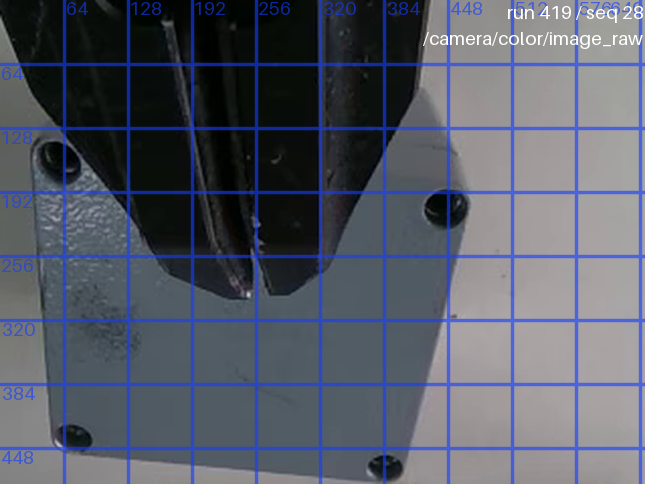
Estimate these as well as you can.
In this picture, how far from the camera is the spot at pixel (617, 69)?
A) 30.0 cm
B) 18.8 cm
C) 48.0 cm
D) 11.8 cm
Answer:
B) 18.8 cm
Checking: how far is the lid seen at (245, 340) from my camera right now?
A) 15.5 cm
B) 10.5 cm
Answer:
A) 15.5 cm
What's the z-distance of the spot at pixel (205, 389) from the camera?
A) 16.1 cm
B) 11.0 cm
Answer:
A) 16.1 cm
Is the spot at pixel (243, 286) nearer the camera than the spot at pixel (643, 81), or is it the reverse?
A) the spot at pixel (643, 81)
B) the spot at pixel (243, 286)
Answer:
B) the spot at pixel (243, 286)
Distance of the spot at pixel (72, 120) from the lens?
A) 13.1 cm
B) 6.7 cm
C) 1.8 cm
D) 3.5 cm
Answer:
B) 6.7 cm
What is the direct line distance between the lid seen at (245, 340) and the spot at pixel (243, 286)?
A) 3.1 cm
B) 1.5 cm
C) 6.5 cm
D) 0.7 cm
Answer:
C) 6.5 cm
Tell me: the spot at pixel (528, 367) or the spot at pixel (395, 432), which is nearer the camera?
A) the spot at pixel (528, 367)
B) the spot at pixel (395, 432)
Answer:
B) the spot at pixel (395, 432)
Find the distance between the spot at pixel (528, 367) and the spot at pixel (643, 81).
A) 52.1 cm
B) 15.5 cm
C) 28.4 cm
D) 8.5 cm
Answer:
D) 8.5 cm
